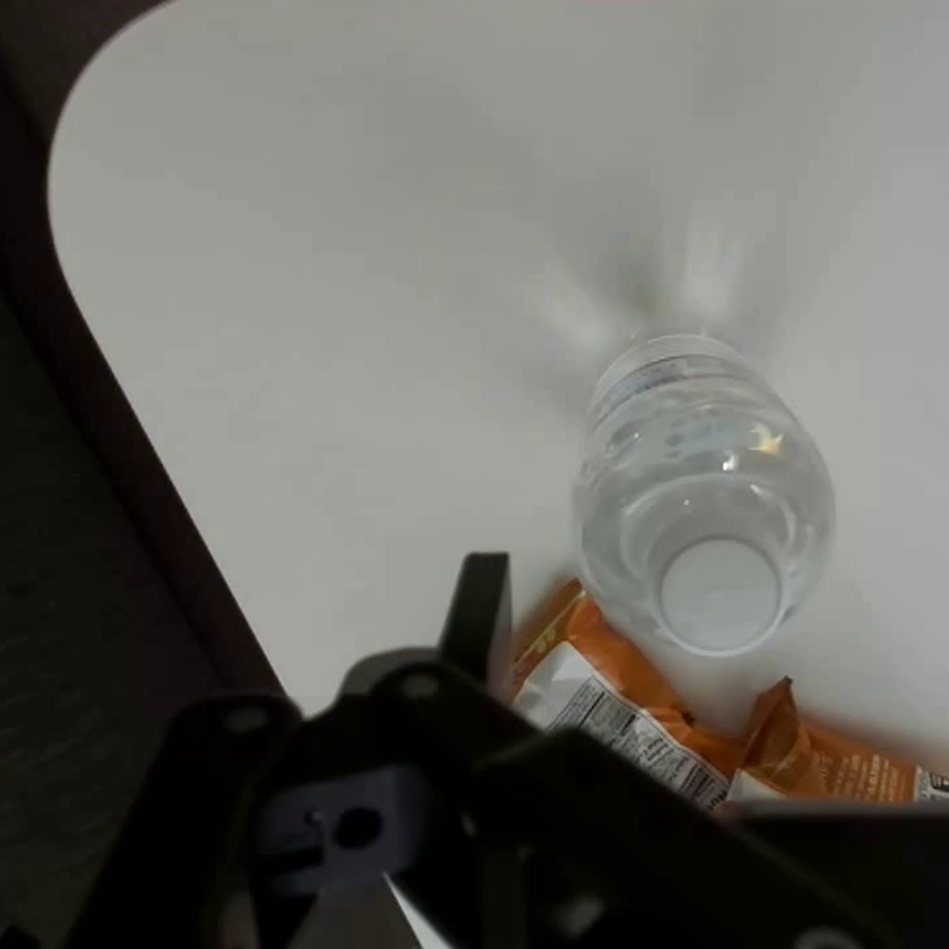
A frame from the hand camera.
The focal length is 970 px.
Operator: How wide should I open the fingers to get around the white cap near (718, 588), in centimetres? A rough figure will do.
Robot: Somewhere near 2 centimetres.
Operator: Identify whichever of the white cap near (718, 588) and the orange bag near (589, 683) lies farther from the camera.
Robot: The orange bag is the farther one.
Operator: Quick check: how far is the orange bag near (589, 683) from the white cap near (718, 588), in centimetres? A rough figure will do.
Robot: About 21 centimetres apart.
